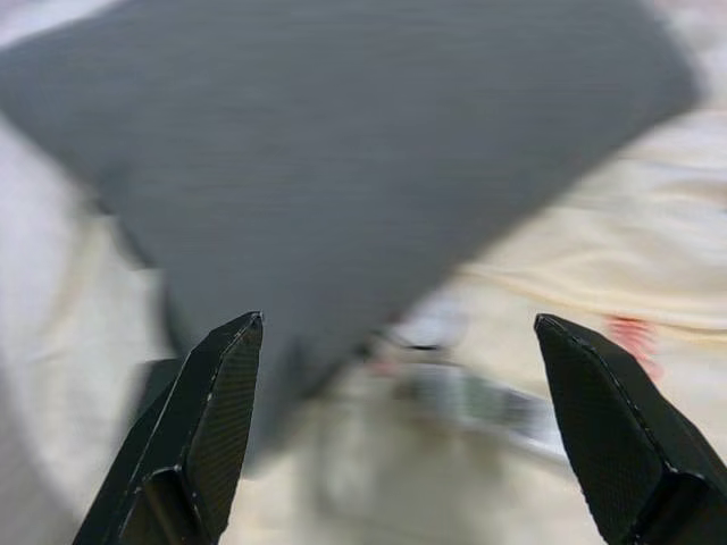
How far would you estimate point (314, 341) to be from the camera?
0.568ft

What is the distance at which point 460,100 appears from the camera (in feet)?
0.665

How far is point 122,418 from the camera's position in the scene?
0.776 ft

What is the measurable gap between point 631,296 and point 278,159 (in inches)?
8.55

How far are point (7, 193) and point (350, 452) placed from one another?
0.259 m

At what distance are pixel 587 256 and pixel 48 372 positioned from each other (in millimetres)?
315

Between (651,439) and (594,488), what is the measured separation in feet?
0.068

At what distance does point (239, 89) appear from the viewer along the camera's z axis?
0.668 feet

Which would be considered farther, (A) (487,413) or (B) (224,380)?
(A) (487,413)

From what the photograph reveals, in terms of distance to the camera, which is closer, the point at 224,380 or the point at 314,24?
the point at 224,380

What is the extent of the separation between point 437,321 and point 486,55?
134 mm

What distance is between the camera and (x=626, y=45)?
26.0cm

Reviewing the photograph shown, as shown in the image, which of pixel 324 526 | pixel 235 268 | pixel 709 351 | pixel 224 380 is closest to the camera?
pixel 224 380

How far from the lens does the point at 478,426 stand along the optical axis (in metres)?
0.230

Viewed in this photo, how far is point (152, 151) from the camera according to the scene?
19.6cm

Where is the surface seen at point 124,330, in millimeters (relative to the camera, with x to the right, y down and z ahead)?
(-133, 37, 253)

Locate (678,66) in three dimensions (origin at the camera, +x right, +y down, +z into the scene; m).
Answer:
(0.189, -0.119, 0.280)

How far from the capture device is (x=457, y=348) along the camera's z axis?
240 millimetres

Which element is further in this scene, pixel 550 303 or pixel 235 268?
pixel 550 303

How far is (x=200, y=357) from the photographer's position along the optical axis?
0.280 ft

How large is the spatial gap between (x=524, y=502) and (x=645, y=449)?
0.184 metres

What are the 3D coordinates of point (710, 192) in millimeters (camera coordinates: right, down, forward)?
(220, -45, 295)

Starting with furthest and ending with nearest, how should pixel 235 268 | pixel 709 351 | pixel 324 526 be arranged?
1. pixel 709 351
2. pixel 324 526
3. pixel 235 268
